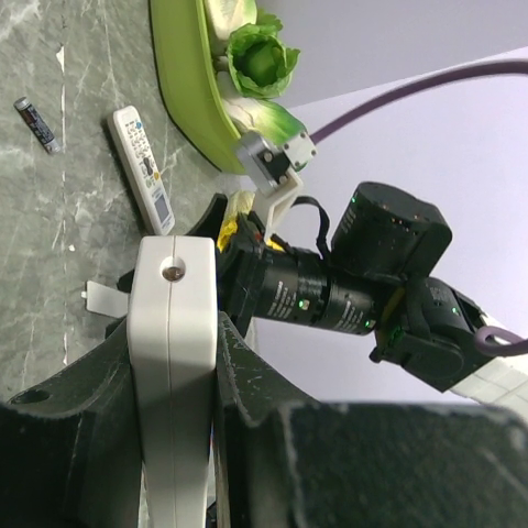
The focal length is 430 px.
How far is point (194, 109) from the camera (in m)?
0.551
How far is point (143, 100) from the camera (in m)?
0.504
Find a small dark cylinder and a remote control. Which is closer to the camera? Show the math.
Small dark cylinder: pixel (37, 123), depth ~ 30.2 cm
Remote control: pixel (172, 364), depth ~ 9.7 cm
Comparison: 9.7 < 30.2
Closer to the camera: remote control
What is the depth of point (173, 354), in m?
0.096
